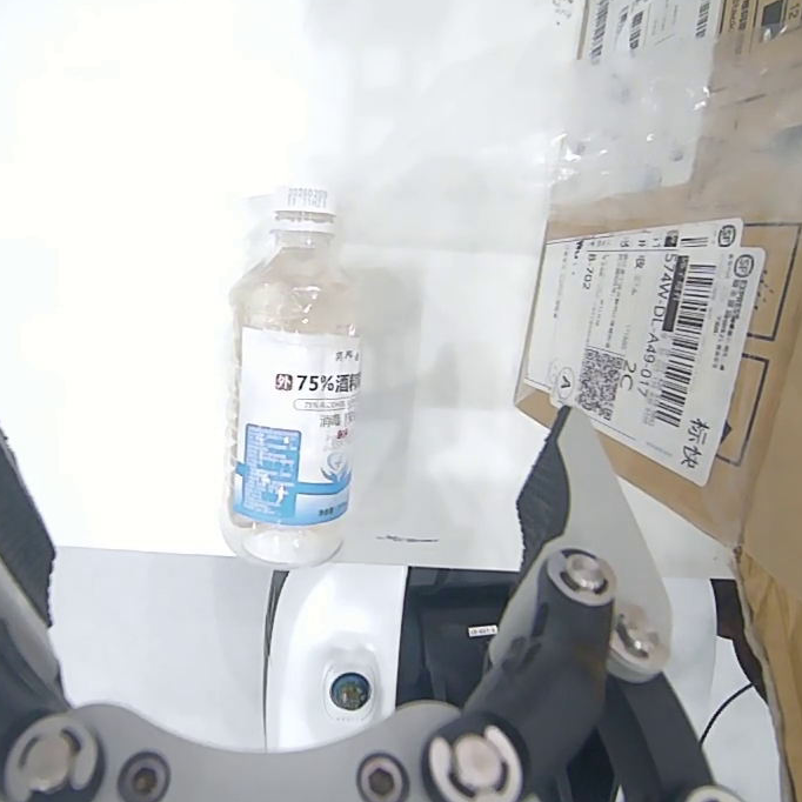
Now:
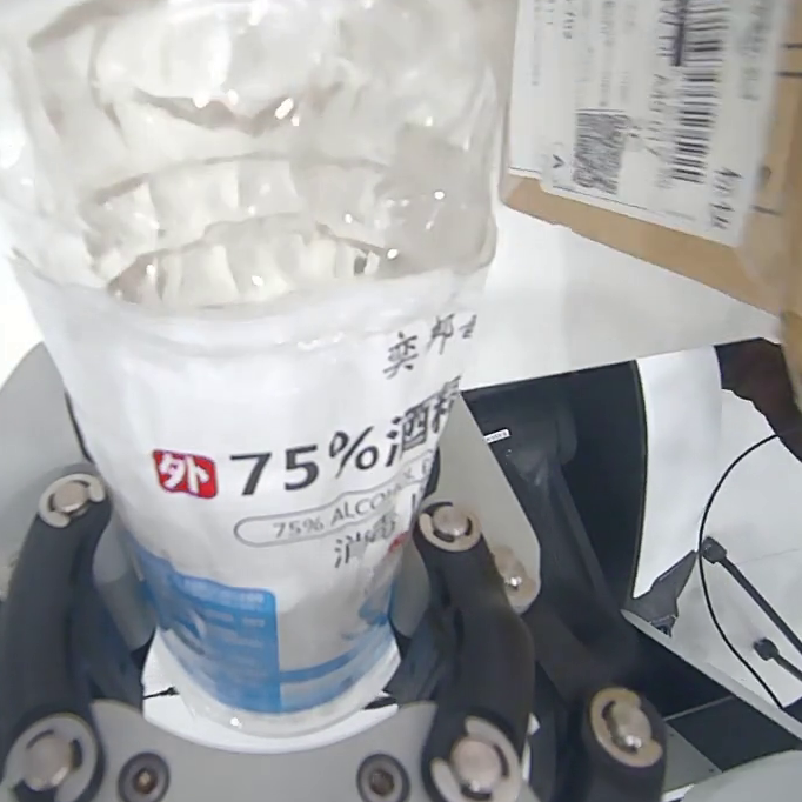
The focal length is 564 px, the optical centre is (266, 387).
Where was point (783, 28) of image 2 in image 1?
[749, 321]
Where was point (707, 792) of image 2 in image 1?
out of view
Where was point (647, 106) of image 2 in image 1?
[641, 356]
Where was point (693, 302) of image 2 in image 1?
[682, 533]
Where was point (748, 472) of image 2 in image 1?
[742, 730]
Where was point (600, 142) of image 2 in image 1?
[601, 376]
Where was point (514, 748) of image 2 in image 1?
on the gripper
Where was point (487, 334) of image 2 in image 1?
[486, 520]
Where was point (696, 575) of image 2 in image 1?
out of view
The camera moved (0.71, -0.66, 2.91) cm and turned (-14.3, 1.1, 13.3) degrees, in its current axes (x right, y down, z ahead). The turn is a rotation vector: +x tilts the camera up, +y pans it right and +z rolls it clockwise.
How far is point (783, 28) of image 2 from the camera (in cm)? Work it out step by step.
Match in image 1: (749, 321)
Lens distortion: too large to triangulate
Depth ~ 12.0 cm
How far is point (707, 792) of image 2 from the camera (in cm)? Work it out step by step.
Match in image 1: out of view, so can't triangulate
Depth ~ 40.7 cm
